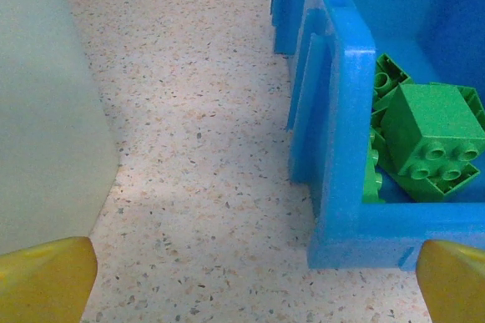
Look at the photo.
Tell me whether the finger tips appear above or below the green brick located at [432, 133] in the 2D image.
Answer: below
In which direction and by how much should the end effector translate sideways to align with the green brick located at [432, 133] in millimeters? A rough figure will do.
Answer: right by 83
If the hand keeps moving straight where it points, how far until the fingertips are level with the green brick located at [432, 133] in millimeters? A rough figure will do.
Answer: 70
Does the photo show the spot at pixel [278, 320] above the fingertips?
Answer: no
